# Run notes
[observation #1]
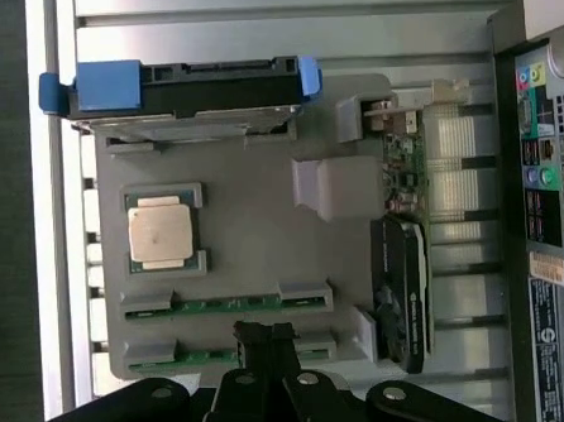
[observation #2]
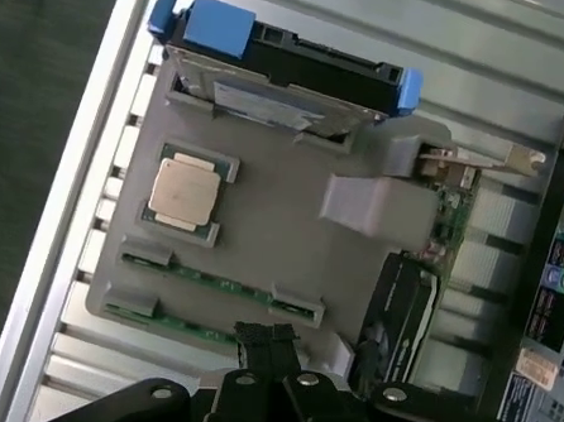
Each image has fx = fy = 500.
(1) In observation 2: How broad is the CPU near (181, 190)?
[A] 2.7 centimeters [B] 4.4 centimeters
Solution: [B] 4.4 centimeters
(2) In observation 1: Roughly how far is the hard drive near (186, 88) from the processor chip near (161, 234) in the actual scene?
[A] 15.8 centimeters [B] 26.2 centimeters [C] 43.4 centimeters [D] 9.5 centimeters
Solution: [A] 15.8 centimeters
